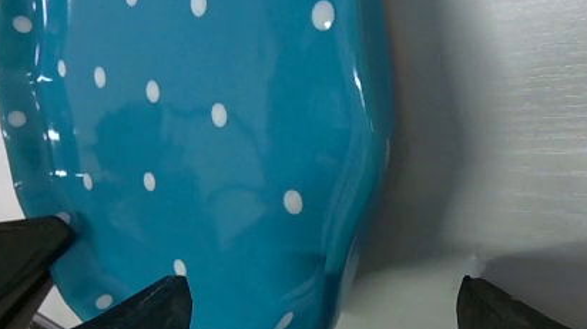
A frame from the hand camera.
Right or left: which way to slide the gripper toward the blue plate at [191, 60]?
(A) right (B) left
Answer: B
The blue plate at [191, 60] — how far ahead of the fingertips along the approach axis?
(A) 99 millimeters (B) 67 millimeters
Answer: B
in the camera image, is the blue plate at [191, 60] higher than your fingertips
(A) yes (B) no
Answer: A
